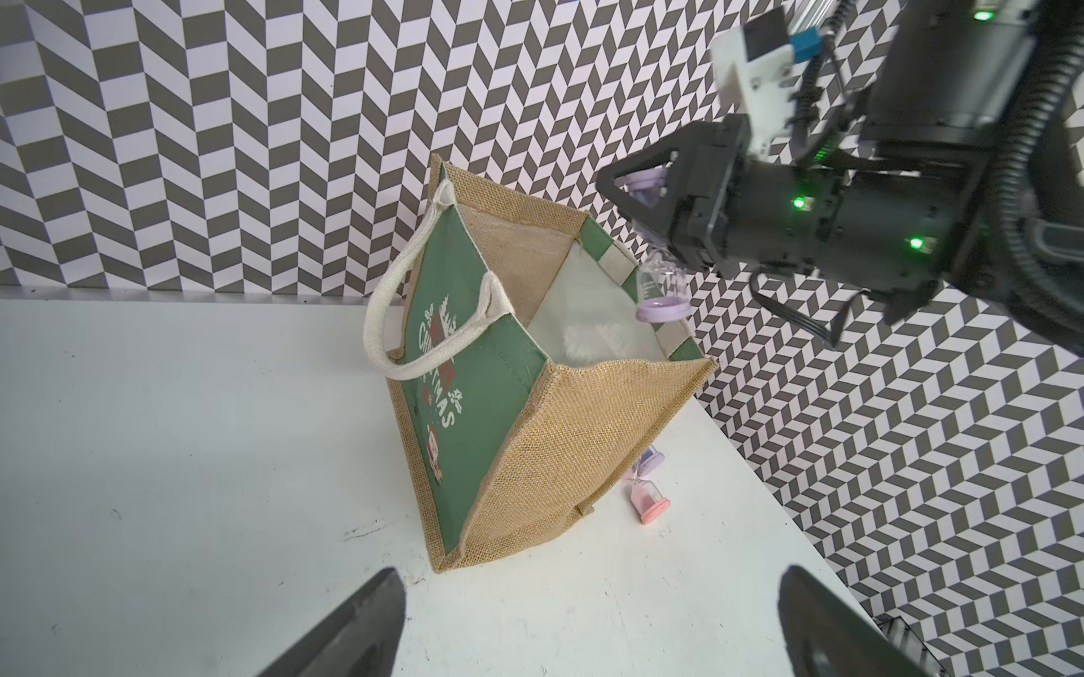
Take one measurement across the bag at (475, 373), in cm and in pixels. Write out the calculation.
Actual size ~ 30.2 cm
Endpoints: (406, 453), (603, 229)
Apparent size = sqrt((603 - 406)**2 + (453 - 229)**2) = 298 px
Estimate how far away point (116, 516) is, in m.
0.257
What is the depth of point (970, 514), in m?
0.509
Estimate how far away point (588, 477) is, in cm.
33.2
